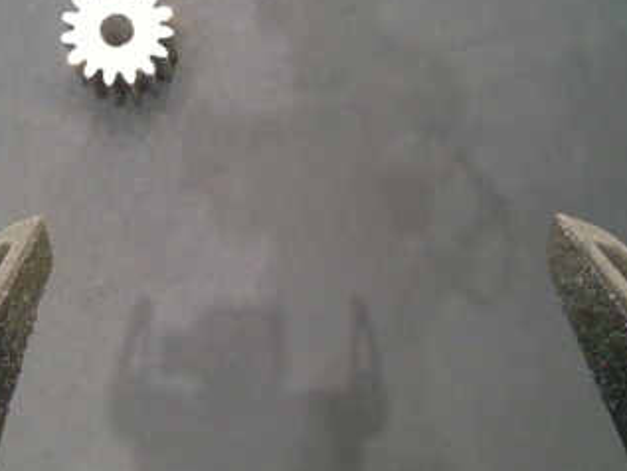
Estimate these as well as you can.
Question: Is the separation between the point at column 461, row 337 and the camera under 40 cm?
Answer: yes

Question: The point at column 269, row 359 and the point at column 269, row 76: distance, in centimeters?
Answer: approx. 13.9 cm

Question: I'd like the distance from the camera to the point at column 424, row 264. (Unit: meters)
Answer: approx. 0.323 m

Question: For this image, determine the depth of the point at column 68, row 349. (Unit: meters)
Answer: approx. 0.295 m

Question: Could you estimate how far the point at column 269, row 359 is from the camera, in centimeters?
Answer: approx. 30.8 cm

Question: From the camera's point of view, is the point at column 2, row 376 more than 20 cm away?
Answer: no

